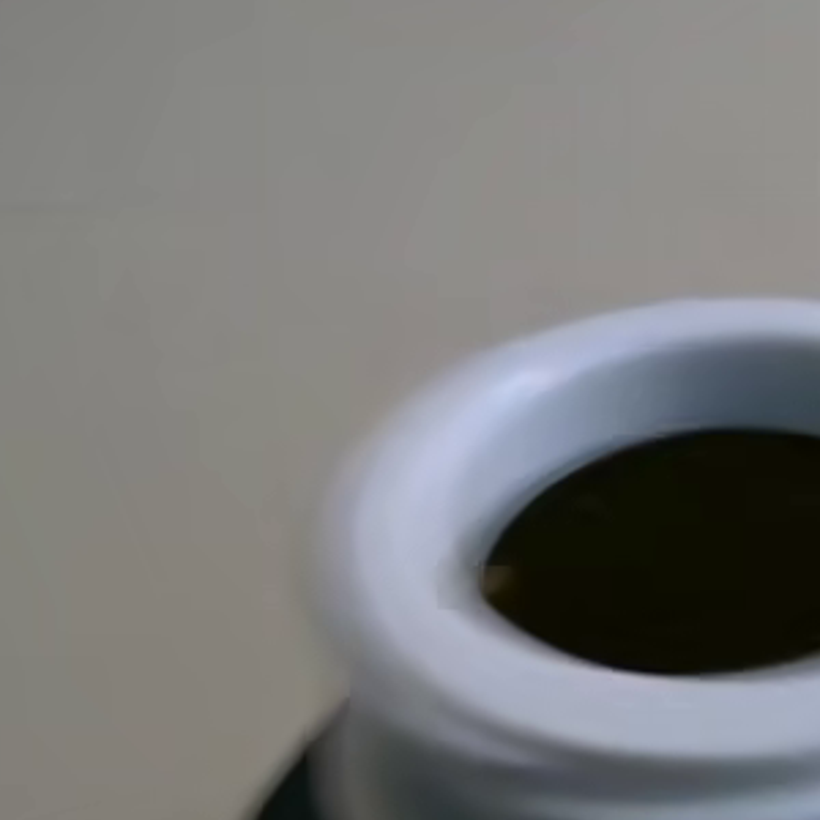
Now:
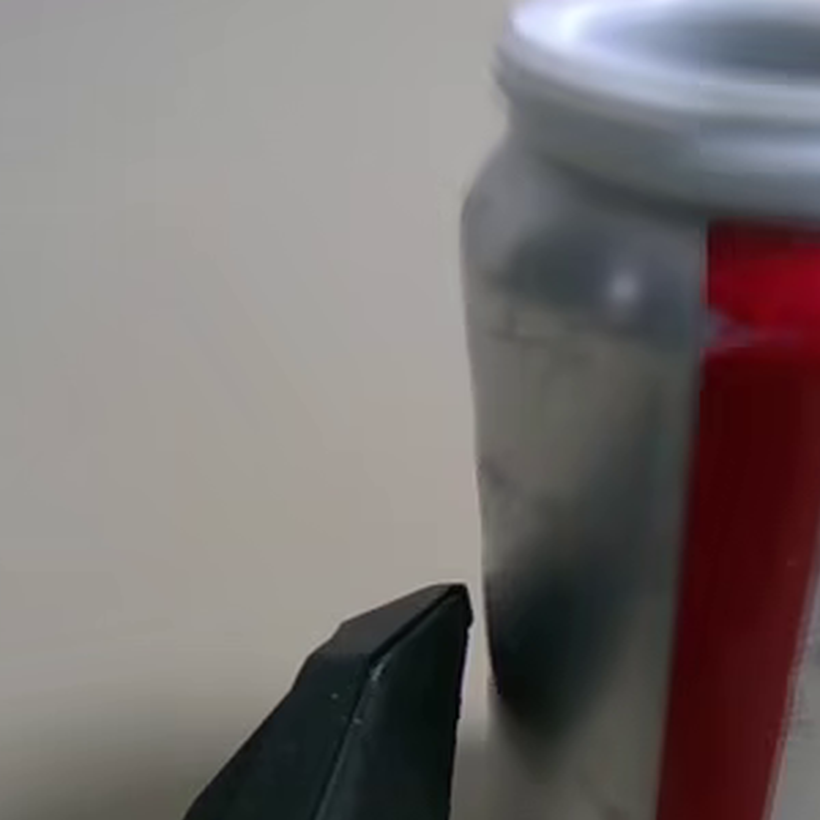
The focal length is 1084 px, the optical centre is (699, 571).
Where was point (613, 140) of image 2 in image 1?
moved
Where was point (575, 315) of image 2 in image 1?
moved
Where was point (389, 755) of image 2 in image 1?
on the gripper
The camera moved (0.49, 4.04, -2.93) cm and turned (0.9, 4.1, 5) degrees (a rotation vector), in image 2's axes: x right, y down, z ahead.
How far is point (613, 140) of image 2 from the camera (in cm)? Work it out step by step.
In image 1: it moved, so can't triangulate
Depth by eye: about 8.3 cm
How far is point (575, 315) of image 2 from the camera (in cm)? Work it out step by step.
In image 1: it moved, so can't triangulate
Depth by eye: about 8.7 cm
